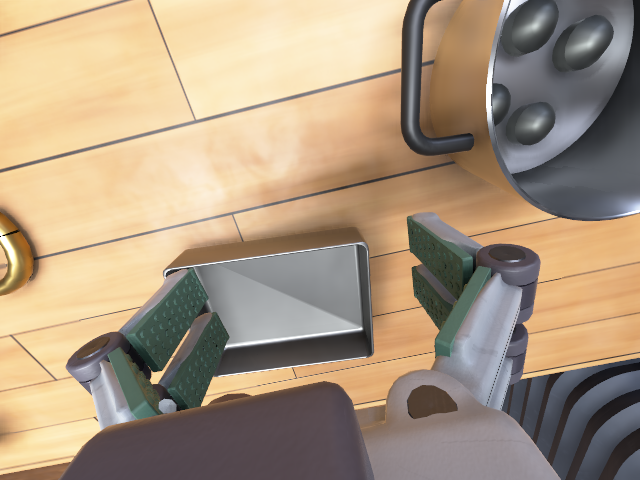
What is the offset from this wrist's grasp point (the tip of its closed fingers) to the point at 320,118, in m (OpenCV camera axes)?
(0.006, -0.124, 0.066)

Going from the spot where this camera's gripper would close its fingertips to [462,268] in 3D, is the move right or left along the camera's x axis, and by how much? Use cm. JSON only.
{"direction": "right", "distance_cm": 5.3}

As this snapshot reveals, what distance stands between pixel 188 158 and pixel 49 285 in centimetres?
21.2

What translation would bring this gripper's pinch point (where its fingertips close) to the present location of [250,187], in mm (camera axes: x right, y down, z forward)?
(-58, -71, 87)

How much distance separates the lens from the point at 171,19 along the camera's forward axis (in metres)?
0.170

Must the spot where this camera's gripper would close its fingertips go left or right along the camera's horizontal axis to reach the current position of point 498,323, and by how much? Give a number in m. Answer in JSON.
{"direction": "right", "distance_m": 0.050}

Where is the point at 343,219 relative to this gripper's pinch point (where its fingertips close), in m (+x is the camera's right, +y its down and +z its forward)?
(0.029, -0.043, 0.103)

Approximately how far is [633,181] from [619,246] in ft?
0.521

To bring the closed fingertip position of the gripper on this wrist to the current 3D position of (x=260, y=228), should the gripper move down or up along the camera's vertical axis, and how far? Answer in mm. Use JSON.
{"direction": "up", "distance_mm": 35}

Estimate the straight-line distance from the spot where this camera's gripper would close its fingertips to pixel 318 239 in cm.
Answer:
8.9

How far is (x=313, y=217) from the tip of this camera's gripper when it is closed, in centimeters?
11.1

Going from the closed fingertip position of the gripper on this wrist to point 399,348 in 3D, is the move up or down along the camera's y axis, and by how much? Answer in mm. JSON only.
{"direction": "down", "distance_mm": 117}

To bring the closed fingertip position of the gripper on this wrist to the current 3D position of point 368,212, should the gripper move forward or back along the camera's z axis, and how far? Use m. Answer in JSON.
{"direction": "forward", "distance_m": 0.101}

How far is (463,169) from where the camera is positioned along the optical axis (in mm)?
222

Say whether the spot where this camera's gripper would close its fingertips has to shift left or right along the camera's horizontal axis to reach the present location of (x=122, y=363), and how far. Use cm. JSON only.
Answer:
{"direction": "left", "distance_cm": 5.4}

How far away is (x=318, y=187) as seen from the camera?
22.3cm

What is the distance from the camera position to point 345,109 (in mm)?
198

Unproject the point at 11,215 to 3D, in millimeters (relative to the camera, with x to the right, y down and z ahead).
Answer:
(-283, -22, 221)

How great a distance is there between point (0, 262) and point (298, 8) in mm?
361

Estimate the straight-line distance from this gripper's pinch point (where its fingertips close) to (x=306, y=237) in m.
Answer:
0.097
